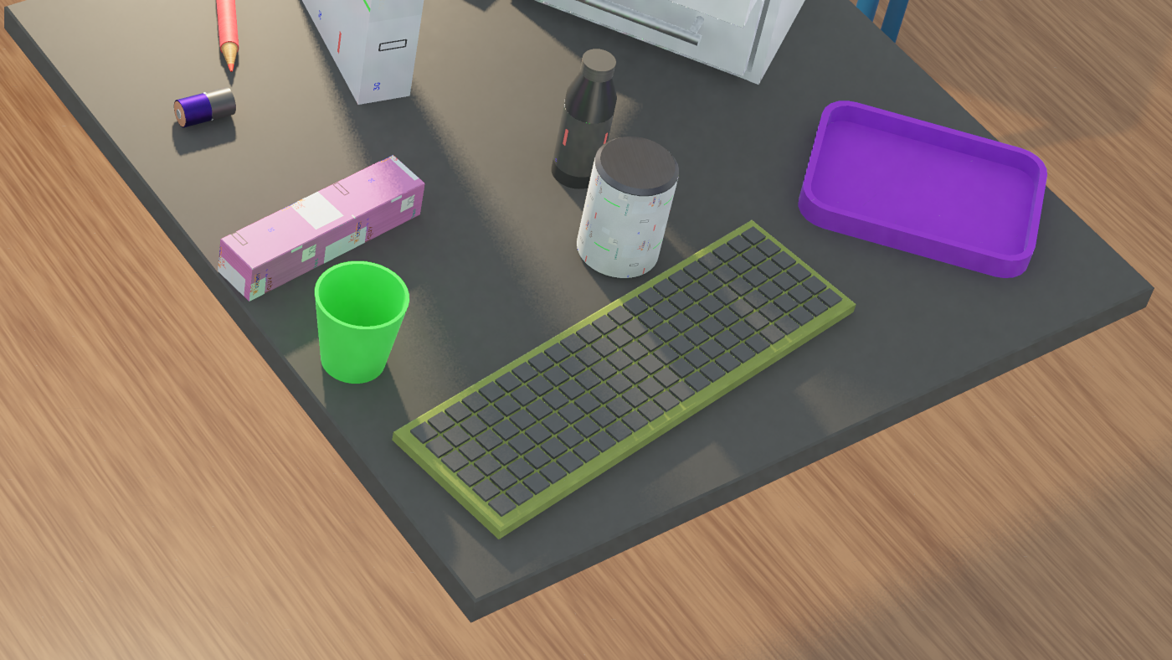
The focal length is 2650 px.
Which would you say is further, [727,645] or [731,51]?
[727,645]

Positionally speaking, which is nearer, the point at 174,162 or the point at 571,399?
the point at 571,399

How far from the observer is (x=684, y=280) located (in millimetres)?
2337

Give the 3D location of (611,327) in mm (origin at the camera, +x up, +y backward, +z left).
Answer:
(2, -2282, -22)

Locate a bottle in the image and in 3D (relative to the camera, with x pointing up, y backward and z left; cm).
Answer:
(585, 120), at (18.7, -236.1, 0.0)

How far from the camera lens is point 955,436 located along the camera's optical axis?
3508 millimetres

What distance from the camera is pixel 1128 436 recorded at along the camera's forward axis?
11.675ft

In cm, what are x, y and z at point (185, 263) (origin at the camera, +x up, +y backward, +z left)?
(8.8, -350.3, 52.9)

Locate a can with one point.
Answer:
(627, 207)

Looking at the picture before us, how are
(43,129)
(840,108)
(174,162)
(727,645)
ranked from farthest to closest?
(43,129) → (727,645) → (840,108) → (174,162)

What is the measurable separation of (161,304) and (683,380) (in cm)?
135.0

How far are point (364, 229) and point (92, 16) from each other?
0.375 m

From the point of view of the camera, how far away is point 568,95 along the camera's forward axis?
2.361 meters

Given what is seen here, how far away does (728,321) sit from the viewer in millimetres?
2310

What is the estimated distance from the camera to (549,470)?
7.084 feet

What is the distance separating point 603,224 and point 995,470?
1312mm

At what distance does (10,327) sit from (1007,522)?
51.20 inches

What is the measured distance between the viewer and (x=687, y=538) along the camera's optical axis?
10.869 feet

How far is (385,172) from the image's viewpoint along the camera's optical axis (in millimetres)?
2338
